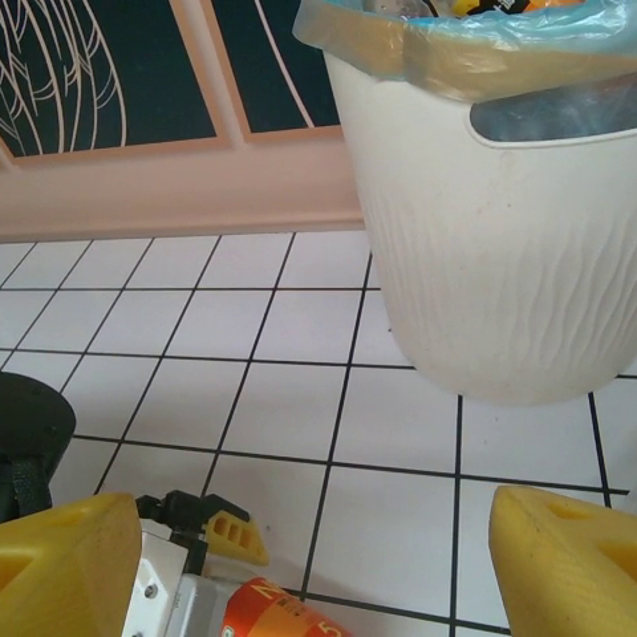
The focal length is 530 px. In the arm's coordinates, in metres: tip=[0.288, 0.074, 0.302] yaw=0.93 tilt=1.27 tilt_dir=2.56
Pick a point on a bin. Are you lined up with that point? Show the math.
Bin: pixel (514, 266)
Spot straight below the gripper: below the picture
Offset right in the picture ≈ 0.099 m
Offset up in the picture ≈ 0.196 m
Picture right, in the arm's axes = (cos(yaw), sin(yaw)) = (cos(0.93), sin(0.93)) = (0.598, 0.802)
Picture up, in the arm's axes = (-sin(yaw), cos(yaw)) = (-0.802, 0.598)
Move = offset right × picture right + offset up × picture up = 0.099 × (0.598, 0.802) + 0.196 × (-0.802, 0.598) = (-0.098, 0.197) m
Target = tip + move = (0.288, 0.074) + (-0.098, 0.197) = (0.190, 0.271) m
Distance to move = √((-0.098)² + 0.197²) = 0.220 m
Lined up (within 0.02 m)? 0.220 ≥ 0.02, so no
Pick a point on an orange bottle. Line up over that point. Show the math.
Orange bottle: pixel (275, 617)
Spot straight below the gripper: below the picture
Offset right in the picture ≈ -0.068 m
Offset up in the picture ≈ 0.056 m
Picture right, in the arm's axes = (cos(yaw), sin(yaw)) = (cos(0.93), sin(0.93)) = (0.598, 0.802)
Picture up, in the arm's axes = (-sin(yaw), cos(yaw)) = (-0.802, 0.598)
Move = offset right × picture right + offset up × picture up = -0.068 × (0.598, 0.802) + 0.056 × (-0.802, 0.598) = (-0.086, -0.021) m
Target = tip + move = (0.288, 0.074) + (-0.086, -0.021) = (0.202, 0.053) m
Distance to move = √((-0.086)² + (-0.021)²) = 0.089 m
Lined up before the move (within 0.02 m)? 0.089 ≥ 0.02, so no
